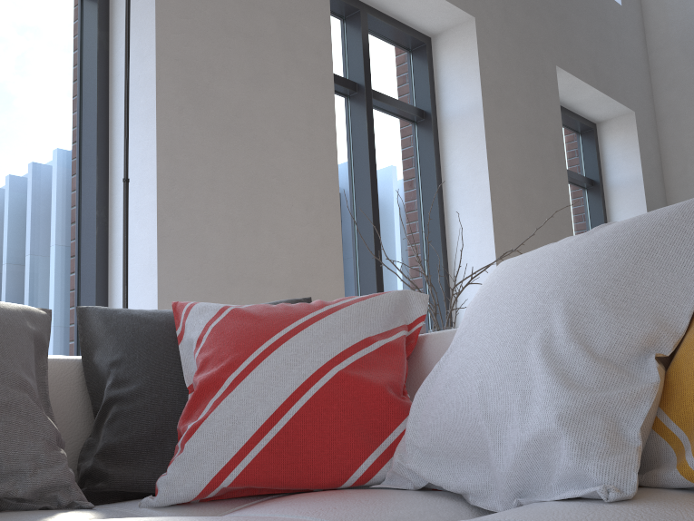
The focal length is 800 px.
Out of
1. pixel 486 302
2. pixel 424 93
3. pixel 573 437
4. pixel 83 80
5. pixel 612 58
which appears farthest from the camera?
pixel 612 58

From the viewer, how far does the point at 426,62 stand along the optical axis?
5148mm

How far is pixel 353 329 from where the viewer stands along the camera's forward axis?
1.47 metres

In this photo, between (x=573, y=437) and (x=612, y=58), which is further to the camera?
(x=612, y=58)

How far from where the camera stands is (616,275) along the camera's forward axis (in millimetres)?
1073

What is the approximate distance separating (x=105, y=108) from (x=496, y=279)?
248cm

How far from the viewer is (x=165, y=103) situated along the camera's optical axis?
123 inches

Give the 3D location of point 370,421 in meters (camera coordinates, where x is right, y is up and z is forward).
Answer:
(0.04, -0.27, 1.35)

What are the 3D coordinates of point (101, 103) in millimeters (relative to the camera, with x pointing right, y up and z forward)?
(-1006, 640, 3315)

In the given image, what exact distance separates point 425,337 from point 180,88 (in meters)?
1.97

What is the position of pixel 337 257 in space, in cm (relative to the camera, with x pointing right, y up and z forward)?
(-5, 1, 368)

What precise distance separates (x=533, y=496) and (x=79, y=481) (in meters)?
0.88

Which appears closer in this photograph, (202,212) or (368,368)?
(368,368)

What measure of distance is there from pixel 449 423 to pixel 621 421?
0.94ft

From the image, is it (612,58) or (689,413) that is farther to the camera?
(612,58)

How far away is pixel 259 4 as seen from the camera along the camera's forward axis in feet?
11.9

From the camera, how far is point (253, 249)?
332 cm

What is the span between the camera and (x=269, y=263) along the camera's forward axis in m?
3.37

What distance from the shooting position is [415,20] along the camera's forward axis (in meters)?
4.99

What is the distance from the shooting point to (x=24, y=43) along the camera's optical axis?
326 centimetres

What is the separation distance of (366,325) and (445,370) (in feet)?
0.97

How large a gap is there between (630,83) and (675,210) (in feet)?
19.8

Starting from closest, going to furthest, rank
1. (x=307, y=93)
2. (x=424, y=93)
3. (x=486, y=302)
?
1. (x=486, y=302)
2. (x=307, y=93)
3. (x=424, y=93)
